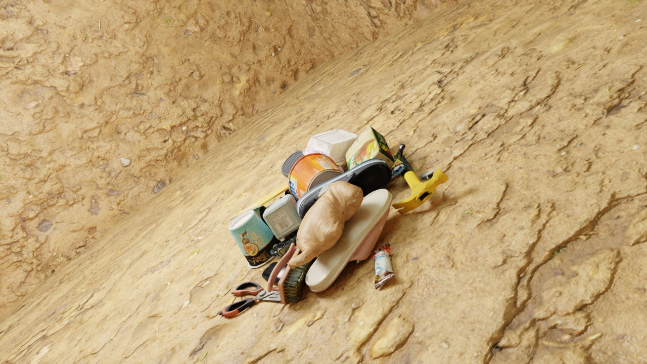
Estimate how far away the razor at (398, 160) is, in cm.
114.4
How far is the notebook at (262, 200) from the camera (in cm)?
134.4
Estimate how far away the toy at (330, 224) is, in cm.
95.3
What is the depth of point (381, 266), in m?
0.851
